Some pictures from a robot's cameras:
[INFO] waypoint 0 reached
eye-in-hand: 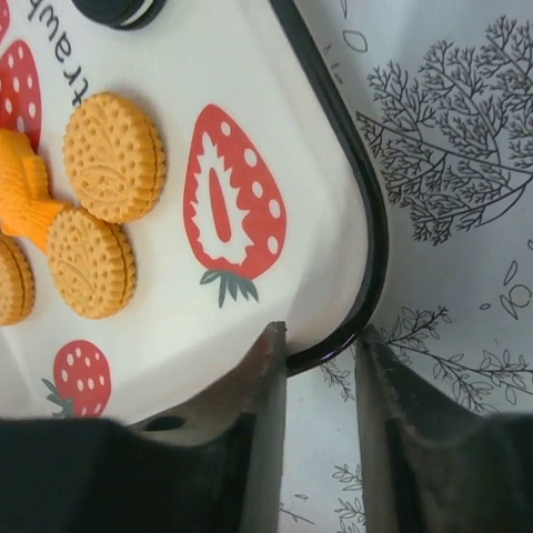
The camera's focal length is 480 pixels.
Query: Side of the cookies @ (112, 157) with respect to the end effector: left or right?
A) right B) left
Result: B) left
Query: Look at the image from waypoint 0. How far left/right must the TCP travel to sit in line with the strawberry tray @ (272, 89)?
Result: Left: 1.6 centimeters.
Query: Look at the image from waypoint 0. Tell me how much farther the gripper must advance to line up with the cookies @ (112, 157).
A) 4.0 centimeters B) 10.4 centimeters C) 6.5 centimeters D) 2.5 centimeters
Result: C) 6.5 centimeters
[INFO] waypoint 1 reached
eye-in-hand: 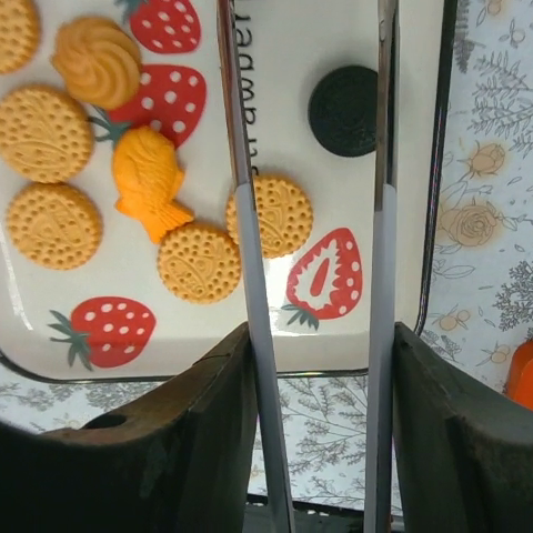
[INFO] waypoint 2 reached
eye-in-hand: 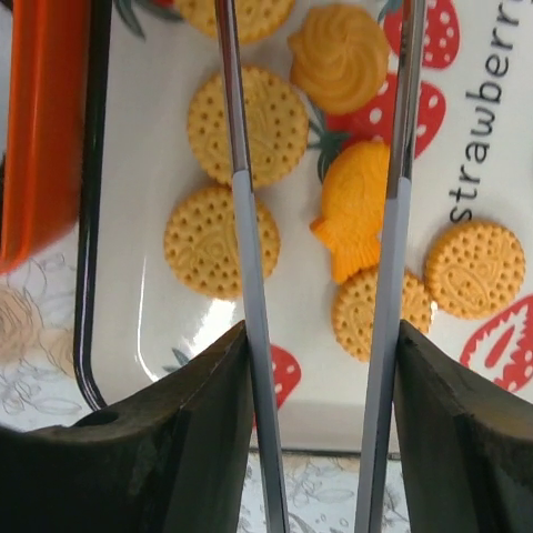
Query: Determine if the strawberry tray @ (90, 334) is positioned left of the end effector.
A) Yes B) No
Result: A) Yes
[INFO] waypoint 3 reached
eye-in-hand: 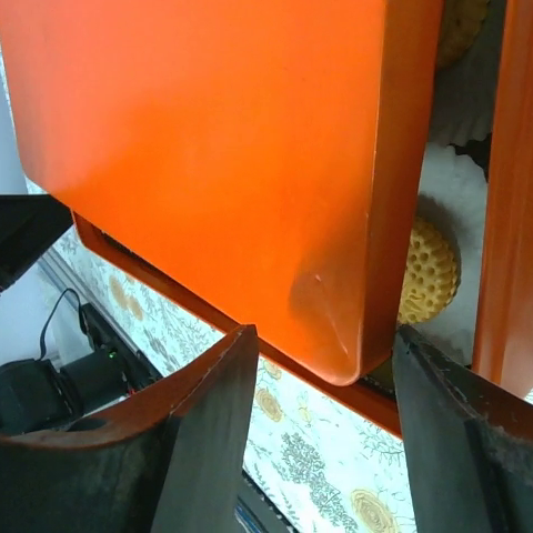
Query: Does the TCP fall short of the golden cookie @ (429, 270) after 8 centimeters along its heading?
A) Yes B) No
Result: B) No
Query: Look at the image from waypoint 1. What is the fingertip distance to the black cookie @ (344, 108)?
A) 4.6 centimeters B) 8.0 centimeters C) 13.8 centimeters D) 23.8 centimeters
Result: C) 13.8 centimeters
